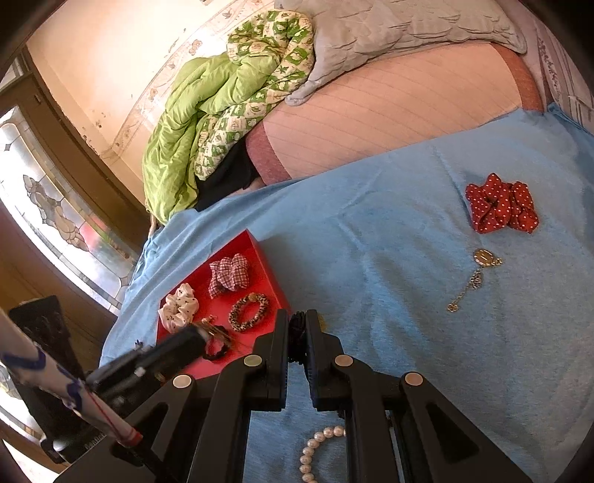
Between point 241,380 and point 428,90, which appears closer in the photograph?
point 241,380

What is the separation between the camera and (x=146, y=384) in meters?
0.099

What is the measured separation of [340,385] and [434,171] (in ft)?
1.129

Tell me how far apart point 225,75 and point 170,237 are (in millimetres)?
526

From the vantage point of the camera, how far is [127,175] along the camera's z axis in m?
0.968

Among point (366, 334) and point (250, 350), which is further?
point (250, 350)

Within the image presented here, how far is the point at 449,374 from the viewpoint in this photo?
135 mm

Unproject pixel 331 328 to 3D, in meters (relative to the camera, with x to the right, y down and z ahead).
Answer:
(0.040, 0.075, 0.229)

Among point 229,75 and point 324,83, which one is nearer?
point 324,83

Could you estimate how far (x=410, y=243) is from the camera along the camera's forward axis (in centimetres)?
23.9

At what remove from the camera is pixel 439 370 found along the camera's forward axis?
5.59 inches

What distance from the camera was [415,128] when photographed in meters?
0.365

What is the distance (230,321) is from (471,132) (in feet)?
1.798

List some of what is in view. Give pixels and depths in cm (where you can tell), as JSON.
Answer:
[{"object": "red dotted scrunchie", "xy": [501, 203]}, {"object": "pearl bracelet", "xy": [316, 453]}, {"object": "pink pillow", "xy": [390, 108], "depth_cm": 36.1}, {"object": "dark hair tie", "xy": [296, 336]}, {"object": "blue cloth", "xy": [408, 334], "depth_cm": 17.8}]

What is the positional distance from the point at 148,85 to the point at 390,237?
1.063 m

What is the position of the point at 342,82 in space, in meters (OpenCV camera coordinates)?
(0.105, -0.367, 0.372)

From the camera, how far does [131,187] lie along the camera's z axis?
99.7 cm

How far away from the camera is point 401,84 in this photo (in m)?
0.324
